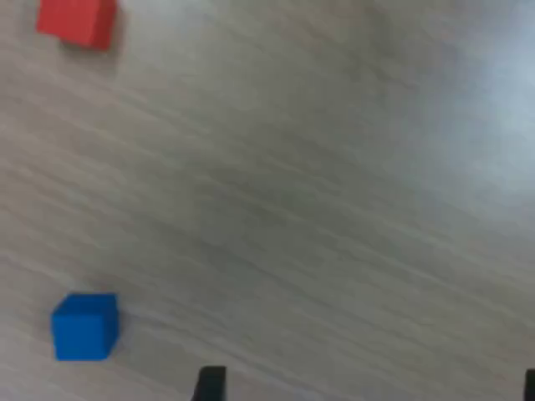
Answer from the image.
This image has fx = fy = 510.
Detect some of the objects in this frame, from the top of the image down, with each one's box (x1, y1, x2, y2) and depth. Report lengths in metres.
- red cube: [37, 0, 117, 50], 0.224 m
- blue cube: [51, 293, 119, 361], 0.254 m

